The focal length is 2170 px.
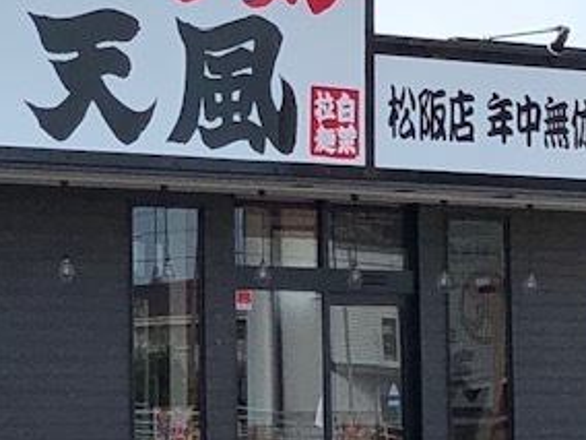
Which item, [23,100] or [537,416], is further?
[537,416]

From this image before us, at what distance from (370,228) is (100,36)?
454 cm

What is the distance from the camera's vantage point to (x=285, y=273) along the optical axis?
1940 centimetres

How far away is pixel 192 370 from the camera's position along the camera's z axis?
739 inches

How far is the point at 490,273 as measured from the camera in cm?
2080

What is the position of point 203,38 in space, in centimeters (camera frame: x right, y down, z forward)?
(-70, -142, 1695)

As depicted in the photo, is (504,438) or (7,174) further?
(504,438)

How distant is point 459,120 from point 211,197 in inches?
88.1

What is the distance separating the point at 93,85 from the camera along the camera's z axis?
16.3 meters

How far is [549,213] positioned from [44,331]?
5.74 meters

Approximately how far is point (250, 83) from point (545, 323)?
5.24m

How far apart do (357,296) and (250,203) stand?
144 centimetres

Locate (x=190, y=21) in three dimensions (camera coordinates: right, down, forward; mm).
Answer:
(-797, -1548, 16910)

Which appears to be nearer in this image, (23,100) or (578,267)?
(23,100)

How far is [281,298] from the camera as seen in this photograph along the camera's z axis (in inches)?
765

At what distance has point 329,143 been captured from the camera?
17.7 meters

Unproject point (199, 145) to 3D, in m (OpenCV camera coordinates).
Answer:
(-0.73, -0.58, 16.91)

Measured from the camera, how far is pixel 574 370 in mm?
21343

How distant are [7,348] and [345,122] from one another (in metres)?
3.32

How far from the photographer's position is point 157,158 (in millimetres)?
16653

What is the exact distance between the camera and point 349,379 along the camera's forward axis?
19.8m
